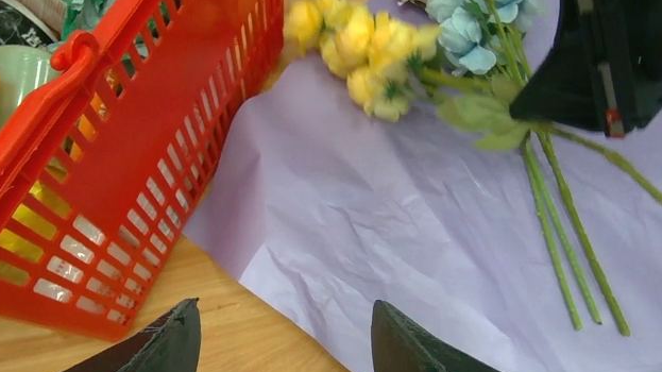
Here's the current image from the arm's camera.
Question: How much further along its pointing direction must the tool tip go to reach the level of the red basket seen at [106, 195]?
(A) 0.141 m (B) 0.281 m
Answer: (A) 0.141 m

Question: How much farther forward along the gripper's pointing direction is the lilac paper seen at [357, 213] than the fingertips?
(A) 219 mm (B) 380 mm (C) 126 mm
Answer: (A) 219 mm

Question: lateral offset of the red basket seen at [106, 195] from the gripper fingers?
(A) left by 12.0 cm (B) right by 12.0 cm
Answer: (A) left by 12.0 cm

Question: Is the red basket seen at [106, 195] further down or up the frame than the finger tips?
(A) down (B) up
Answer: (B) up

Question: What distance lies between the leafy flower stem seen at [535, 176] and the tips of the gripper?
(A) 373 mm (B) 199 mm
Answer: (A) 373 mm

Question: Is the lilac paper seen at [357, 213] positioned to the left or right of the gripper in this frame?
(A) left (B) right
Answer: (B) right

